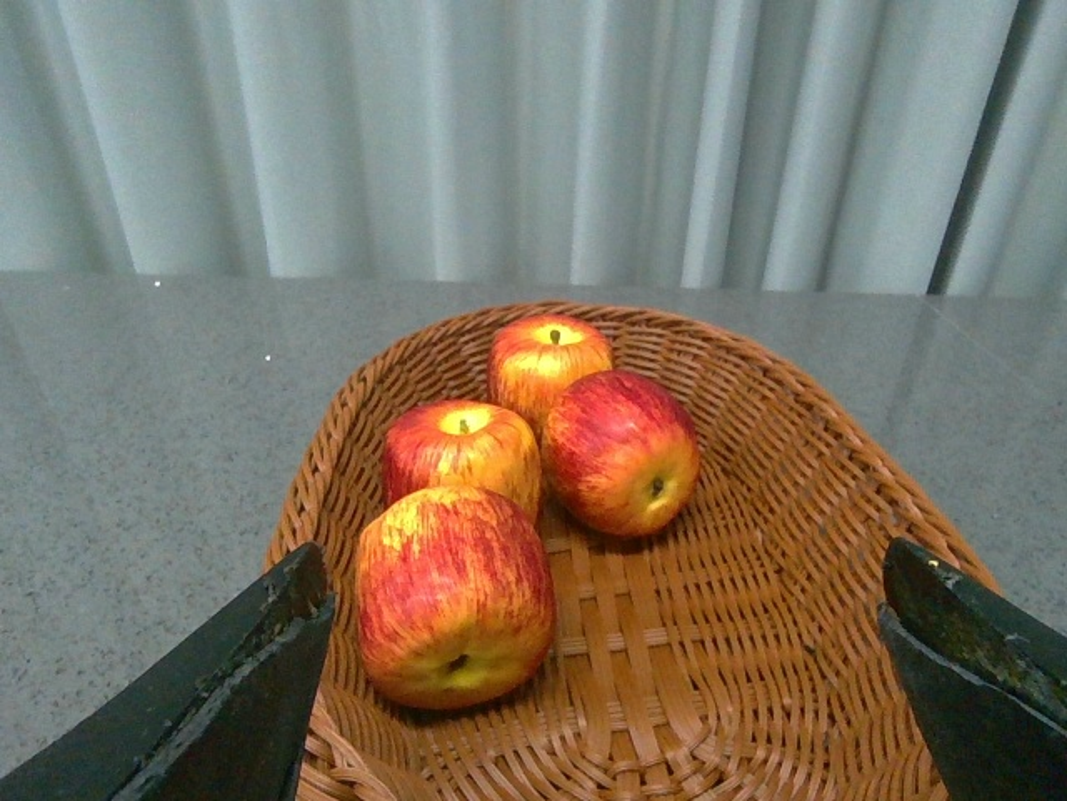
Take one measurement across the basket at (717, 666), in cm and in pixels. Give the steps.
Actual size ≈ 24.0 cm
Edges: (267, 550), (972, 550)
Size in pixels = 972 - 267 = 705 px
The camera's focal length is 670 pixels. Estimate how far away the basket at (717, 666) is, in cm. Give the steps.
Distance = focal length × actual size / size in pixels = 670 × 24.0 / 705 = 22.8 cm
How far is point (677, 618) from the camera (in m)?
0.272
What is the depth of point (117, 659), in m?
0.263
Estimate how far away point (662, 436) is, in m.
0.281
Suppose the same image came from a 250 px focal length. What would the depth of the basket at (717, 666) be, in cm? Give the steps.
Distance = focal length × actual size / size in pixels = 250 × 24.0 / 705 = 8.5 cm
